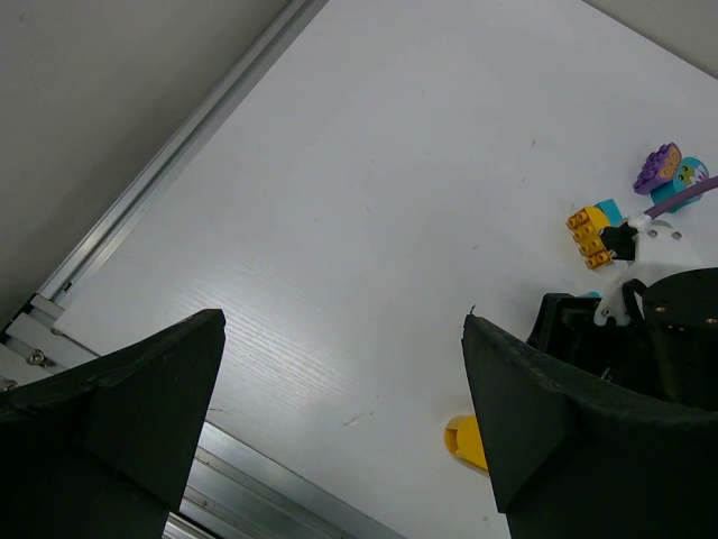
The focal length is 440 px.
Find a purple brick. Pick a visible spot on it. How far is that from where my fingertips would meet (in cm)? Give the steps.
Where the fingertips would meet: at (341, 323), depth ≈ 14.9 cm
Purple brick: at (659, 168), depth ≈ 49.5 cm
Ahead = object depth - fingertip depth = 49.5 - 14.9 = 34.6 cm
Right of the fingertips ≈ 34.7 cm
Down from the fingertips ≈ -13.5 cm
Distance = √(ahead² + right² + down²) = √(34.6² + 34.7² + (-13.5)²) = 50.8 cm
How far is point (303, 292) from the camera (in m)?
0.412
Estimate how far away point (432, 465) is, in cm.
38.5
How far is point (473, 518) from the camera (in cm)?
37.8
